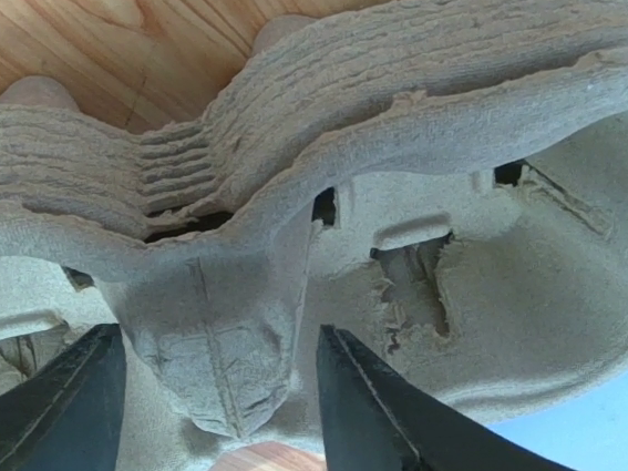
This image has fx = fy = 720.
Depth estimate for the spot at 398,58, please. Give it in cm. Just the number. 12.6
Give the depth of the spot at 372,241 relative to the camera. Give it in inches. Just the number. 7.1
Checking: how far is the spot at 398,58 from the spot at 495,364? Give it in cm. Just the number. 9.0
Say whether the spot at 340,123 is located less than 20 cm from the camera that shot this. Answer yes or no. yes
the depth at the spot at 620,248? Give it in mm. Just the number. 169
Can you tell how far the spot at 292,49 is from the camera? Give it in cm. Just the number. 13.3
